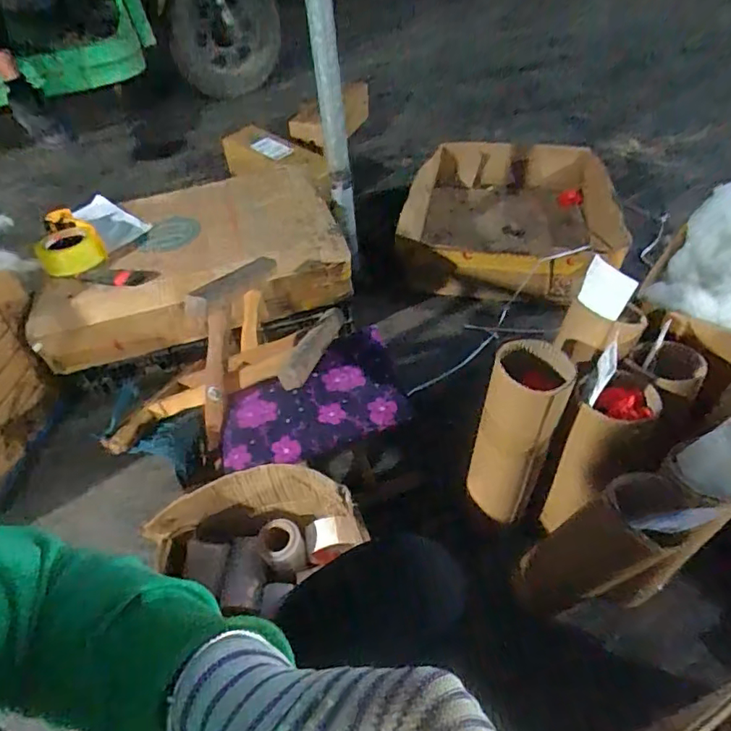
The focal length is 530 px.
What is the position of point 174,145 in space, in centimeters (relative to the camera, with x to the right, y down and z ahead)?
(-61.5, -70.9, 171.7)

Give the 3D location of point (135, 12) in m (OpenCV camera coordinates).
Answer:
(-0.652, -1.002, 1.511)

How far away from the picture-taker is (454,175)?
165.4 cm

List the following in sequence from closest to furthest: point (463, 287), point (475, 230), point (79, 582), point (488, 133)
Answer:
1. point (79, 582)
2. point (463, 287)
3. point (475, 230)
4. point (488, 133)

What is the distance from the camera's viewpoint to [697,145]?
6.226 feet

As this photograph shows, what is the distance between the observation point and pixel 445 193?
5.397ft

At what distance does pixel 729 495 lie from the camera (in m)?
0.584

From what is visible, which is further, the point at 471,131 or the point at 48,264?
the point at 471,131

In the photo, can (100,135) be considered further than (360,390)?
Yes

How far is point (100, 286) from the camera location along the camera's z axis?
953 mm

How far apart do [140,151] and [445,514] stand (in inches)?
57.88

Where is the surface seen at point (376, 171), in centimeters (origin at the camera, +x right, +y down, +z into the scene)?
(3.6, -62.1, 170.9)

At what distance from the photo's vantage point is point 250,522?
790mm

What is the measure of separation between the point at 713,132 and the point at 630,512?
73.46 inches

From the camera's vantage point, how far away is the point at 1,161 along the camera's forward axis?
1651mm

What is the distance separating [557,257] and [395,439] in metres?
0.566

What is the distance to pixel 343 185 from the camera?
3.911ft

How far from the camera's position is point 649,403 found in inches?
26.61

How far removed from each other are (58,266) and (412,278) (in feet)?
2.413

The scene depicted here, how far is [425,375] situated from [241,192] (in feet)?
1.898

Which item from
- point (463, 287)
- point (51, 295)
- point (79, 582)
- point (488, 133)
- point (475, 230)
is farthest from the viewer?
point (488, 133)

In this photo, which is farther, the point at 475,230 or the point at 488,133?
the point at 488,133

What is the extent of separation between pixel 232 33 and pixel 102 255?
1.196m
